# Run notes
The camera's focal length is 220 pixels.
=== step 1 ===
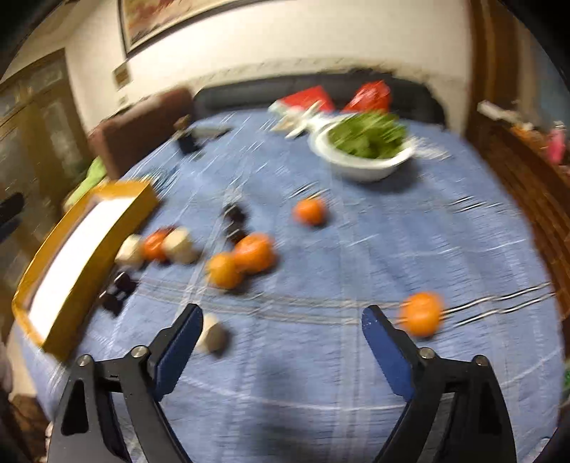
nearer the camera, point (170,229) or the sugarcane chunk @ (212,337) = the sugarcane chunk @ (212,337)
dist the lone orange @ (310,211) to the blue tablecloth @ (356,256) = 68mm
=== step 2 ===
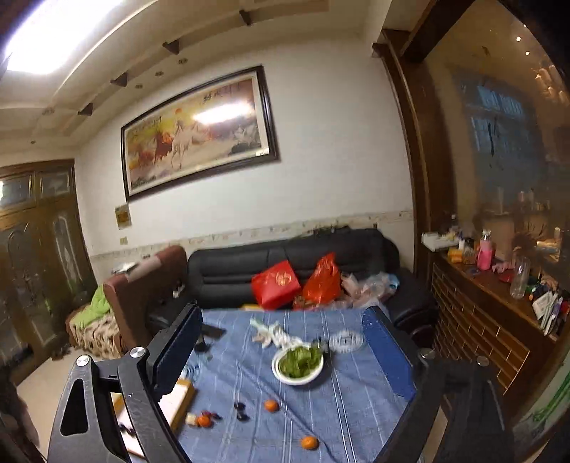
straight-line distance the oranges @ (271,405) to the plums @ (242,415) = 90mm
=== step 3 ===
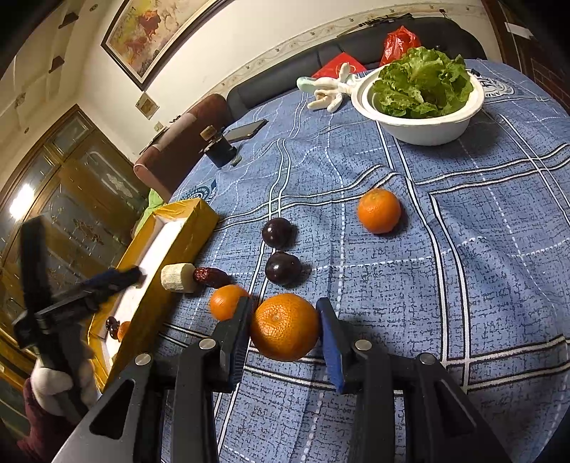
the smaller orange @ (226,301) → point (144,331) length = 148mm
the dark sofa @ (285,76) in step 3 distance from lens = 1094mm
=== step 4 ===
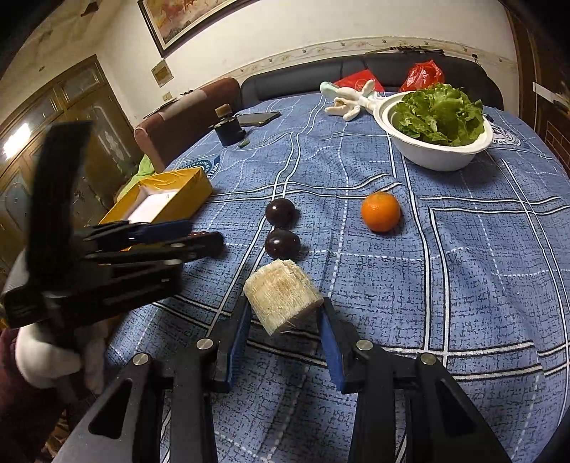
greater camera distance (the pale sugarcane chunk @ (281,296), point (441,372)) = the pale sugarcane chunk @ (281,296)
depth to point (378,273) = 146mm
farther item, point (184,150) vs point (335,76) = point (184,150)
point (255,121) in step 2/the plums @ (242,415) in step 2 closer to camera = the plums @ (242,415) in step 2
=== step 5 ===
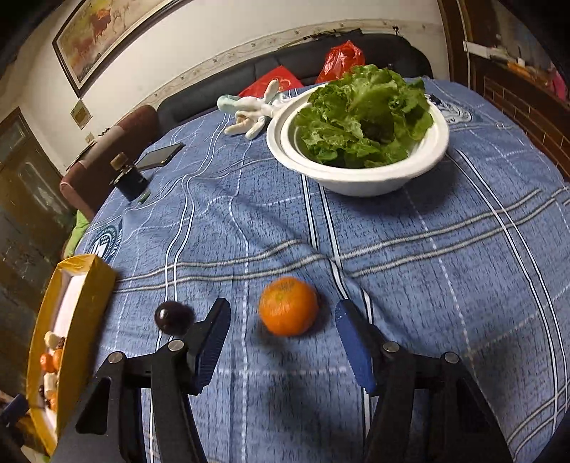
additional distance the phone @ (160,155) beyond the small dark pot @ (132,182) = 86mm
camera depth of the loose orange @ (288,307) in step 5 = 110mm
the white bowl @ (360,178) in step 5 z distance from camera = 118mm
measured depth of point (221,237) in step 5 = 192mm
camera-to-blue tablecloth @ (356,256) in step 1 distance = 209mm
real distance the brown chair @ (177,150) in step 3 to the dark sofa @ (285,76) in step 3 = 865mm
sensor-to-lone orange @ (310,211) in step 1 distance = 230mm
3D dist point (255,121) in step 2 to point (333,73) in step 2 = 857mm
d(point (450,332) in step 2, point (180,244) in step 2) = 2442mm
